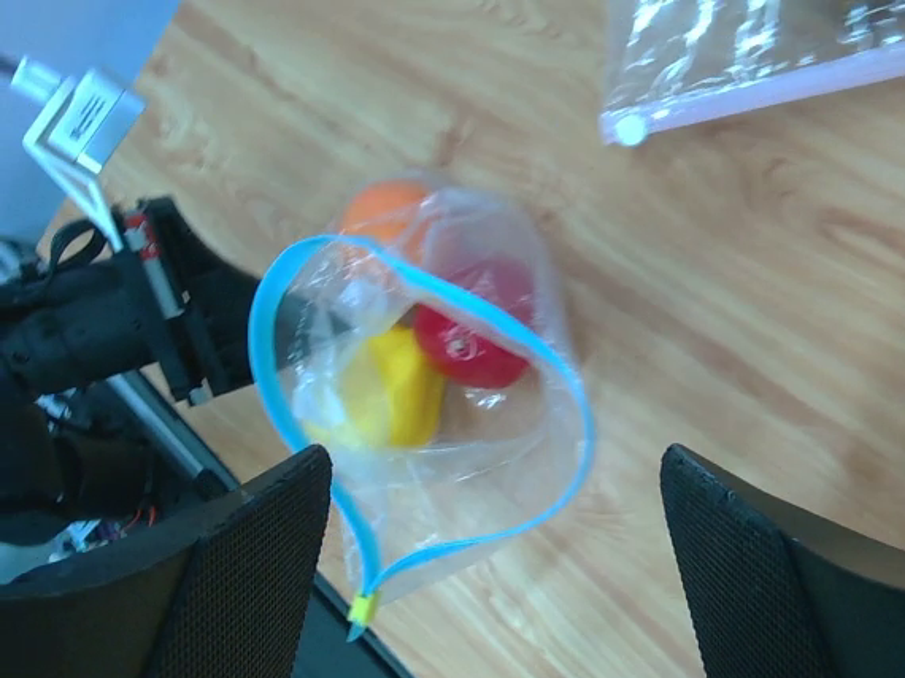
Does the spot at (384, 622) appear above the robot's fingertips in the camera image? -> No.
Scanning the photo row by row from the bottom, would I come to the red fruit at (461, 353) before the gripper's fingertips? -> No.
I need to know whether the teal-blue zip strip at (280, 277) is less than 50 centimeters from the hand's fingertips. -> Yes.
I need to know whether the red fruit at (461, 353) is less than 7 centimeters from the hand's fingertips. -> No.
